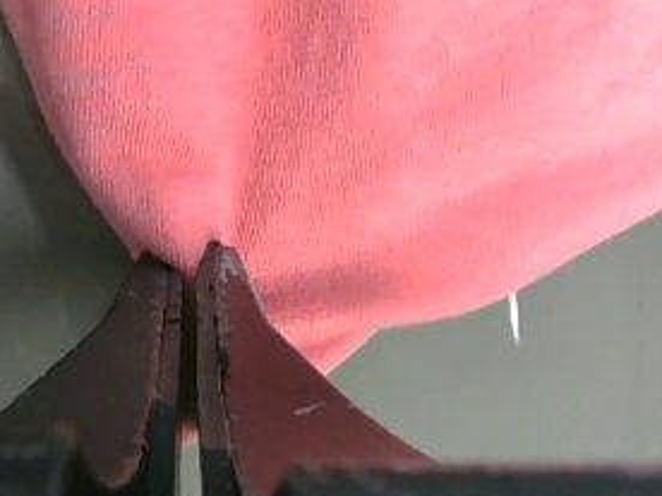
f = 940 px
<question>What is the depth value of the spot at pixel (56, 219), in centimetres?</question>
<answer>That's 14.2 centimetres.</answer>
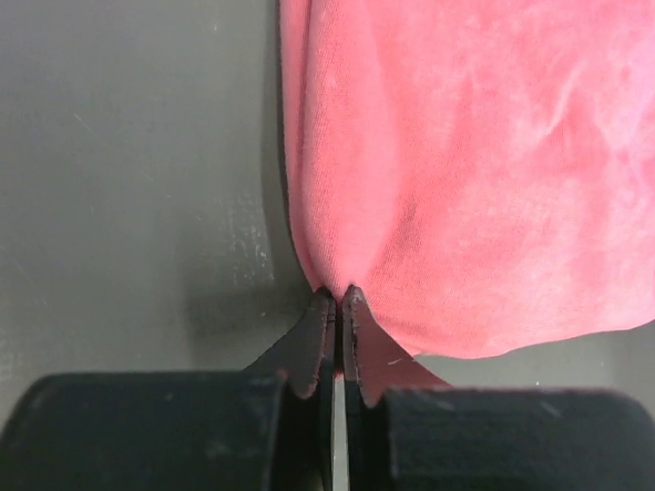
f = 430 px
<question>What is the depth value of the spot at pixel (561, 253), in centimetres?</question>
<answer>That's 17.2 centimetres.</answer>
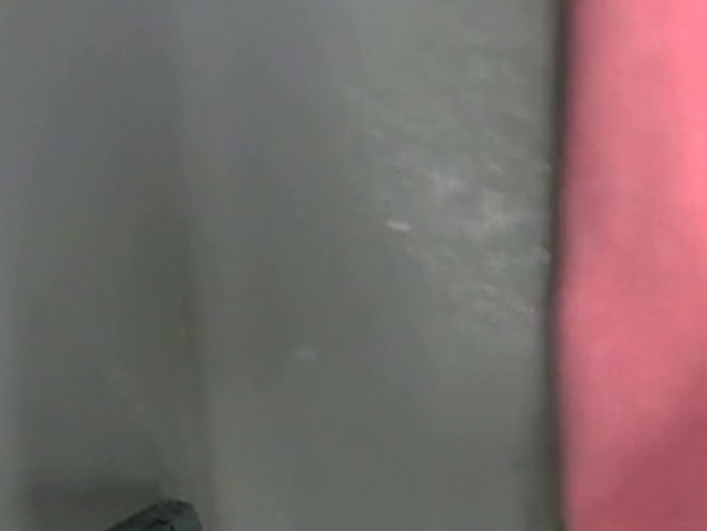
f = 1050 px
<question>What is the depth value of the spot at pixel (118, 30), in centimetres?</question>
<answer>That's 14.3 centimetres.</answer>
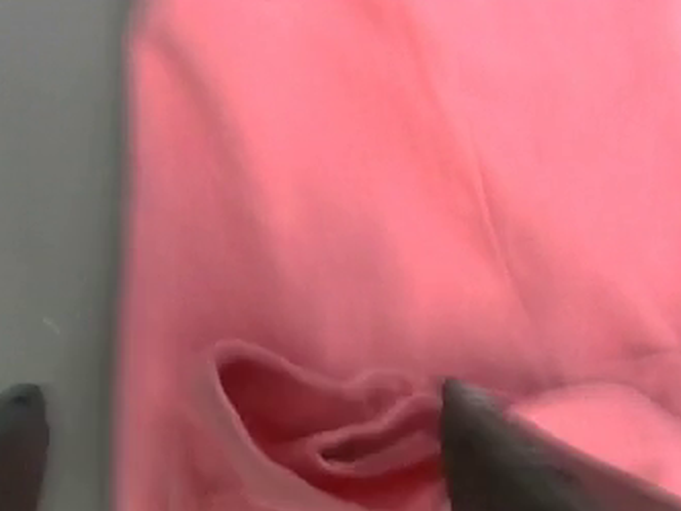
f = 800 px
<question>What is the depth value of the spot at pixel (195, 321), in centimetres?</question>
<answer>That's 18.0 centimetres.</answer>
